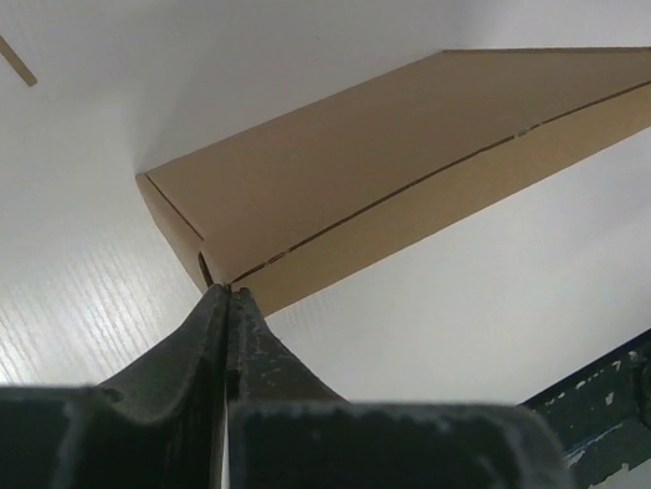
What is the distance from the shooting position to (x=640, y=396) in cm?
50.4

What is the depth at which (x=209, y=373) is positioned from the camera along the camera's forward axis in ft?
0.284

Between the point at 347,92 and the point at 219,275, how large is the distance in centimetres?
18.5

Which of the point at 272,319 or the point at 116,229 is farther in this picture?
the point at 272,319

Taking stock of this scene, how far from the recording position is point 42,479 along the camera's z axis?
29mm

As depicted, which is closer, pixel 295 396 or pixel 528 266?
pixel 295 396

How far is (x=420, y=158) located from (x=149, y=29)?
156 millimetres

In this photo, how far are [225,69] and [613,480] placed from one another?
0.512 meters

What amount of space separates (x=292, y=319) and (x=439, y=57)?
0.580 ft

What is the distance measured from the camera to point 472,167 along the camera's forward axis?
182 mm

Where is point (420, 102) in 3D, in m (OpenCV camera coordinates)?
(0.042, -0.064, 0.248)

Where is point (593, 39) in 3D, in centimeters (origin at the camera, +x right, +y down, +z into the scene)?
(17.7, -13.8, 38.0)

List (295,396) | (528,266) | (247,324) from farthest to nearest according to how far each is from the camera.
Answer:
(528,266), (247,324), (295,396)

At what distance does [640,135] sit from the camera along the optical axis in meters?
0.425

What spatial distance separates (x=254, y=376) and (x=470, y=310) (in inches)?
13.28

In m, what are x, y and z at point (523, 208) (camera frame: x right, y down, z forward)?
(0.136, -0.026, 0.394)

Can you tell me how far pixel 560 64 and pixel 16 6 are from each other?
0.801ft

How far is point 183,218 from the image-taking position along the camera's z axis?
0.622ft

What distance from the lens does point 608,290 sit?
45.9 cm

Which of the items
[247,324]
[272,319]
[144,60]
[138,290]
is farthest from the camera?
[272,319]

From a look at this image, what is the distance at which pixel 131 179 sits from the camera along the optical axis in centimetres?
26.9

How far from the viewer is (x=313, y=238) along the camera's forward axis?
6.23 inches
